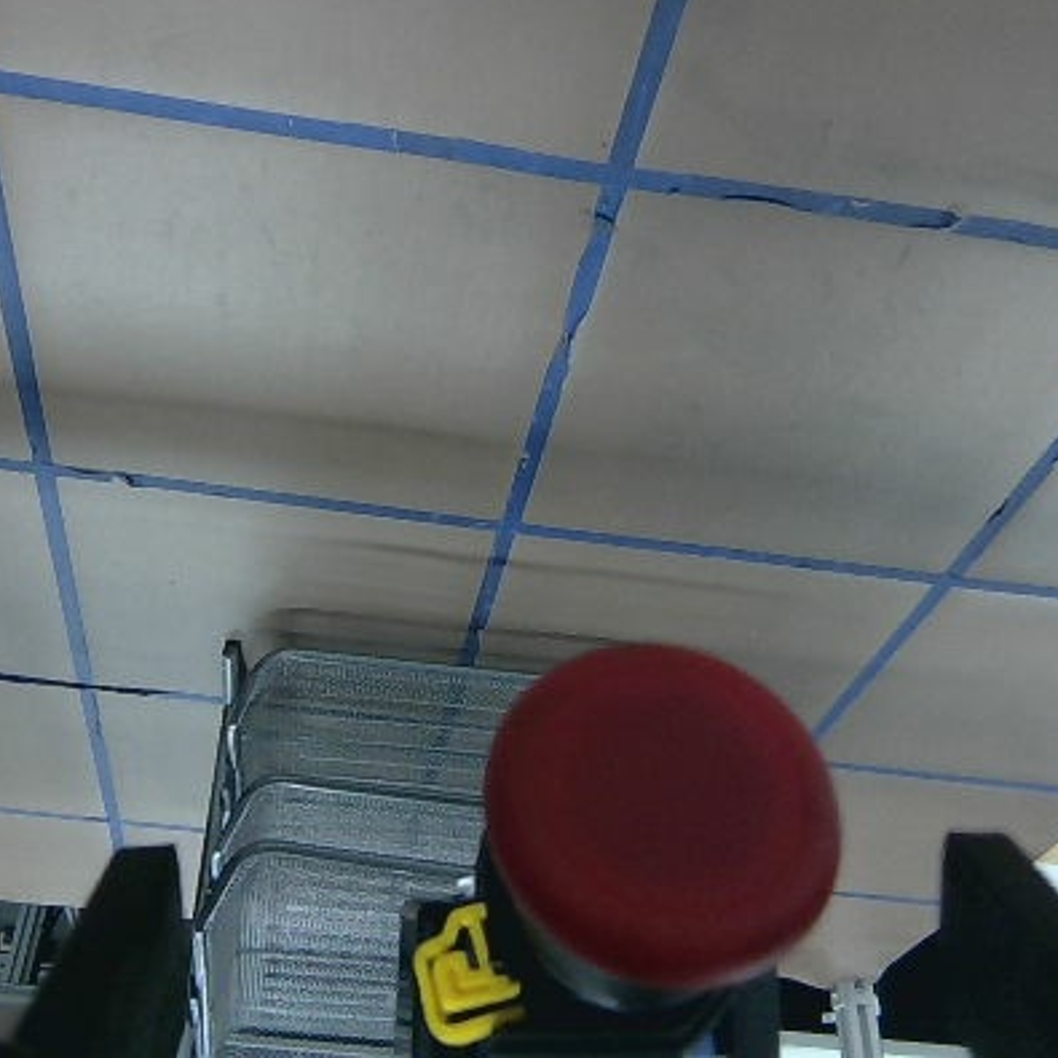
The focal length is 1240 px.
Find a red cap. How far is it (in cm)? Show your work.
Position in the image: (657, 791)
Edge pixels: (488, 818), (837, 818)
Apparent size = 837 - 488 = 349 px
Physical size ~ 4.0 cm
Depth = focal length * physical size / apparent size = 1240 * 4.0 / 349 = 14.2 cm
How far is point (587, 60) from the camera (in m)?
0.428
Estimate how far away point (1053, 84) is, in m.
0.426
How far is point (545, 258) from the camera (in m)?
0.501
